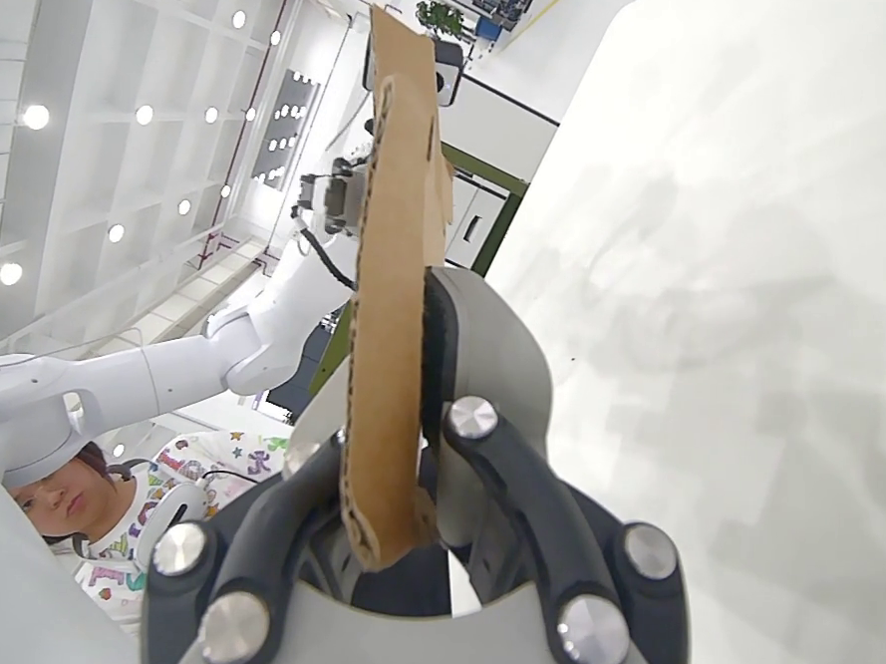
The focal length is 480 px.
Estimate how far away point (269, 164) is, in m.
6.63
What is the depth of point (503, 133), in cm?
150.7
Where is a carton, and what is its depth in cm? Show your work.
Position in the image: (392, 242)
Opposite edges: (382, 567), (414, 32)
Size in pixels = sqrt((414 - 382)**2 + (567 - 32)**2) = 536 px
True size ~ 11.1 cm
Distance from the camera = focal length * true size / size in pixels = 480 * 11.1 / 536 = 9.9 cm
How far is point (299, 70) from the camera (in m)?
6.29
